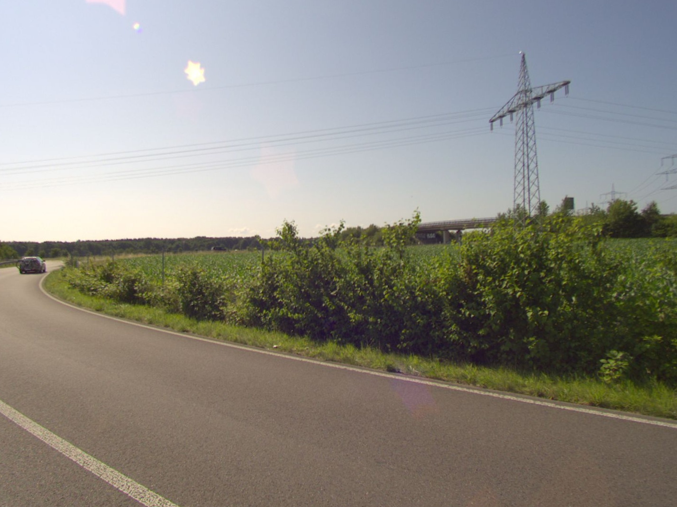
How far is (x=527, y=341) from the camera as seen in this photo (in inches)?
290

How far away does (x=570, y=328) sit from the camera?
7100mm

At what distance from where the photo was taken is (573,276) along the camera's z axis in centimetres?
704

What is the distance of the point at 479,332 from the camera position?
792 cm

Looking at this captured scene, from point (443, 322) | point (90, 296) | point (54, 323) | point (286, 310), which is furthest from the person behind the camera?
point (90, 296)

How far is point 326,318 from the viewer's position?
9.29 meters

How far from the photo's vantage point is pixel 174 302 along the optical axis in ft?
43.7

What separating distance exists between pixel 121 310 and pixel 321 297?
784 centimetres

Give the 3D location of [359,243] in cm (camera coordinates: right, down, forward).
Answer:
(37, -19, 919)

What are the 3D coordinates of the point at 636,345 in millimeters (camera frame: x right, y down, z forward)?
(3895, 1177, 6715)

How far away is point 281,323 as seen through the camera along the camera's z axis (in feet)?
33.9

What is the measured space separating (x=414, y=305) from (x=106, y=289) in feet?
45.0

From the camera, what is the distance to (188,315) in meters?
12.6

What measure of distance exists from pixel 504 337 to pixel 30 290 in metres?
24.5

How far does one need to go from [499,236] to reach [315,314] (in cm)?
368

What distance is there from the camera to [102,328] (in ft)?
36.0

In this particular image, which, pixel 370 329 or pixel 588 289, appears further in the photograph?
pixel 370 329

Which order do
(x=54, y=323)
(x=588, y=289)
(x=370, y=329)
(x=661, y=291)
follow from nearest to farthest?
1. (x=661, y=291)
2. (x=588, y=289)
3. (x=370, y=329)
4. (x=54, y=323)

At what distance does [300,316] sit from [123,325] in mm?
5163

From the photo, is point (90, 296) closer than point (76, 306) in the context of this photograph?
No

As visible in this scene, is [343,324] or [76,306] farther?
[76,306]

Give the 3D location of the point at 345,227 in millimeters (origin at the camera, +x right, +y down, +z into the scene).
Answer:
(121, -519, 9885)

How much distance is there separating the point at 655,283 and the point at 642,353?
92 cm
